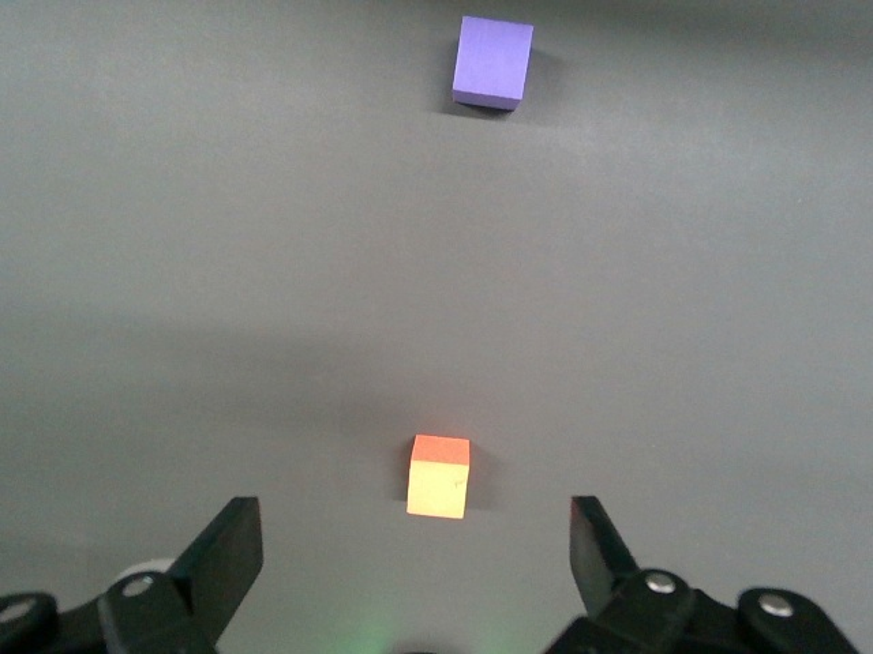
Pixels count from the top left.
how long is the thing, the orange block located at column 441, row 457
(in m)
0.082
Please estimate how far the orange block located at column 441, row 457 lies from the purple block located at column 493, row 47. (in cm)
39.3
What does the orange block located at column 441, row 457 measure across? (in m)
0.059
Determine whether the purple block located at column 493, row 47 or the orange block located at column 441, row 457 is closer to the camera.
purple block
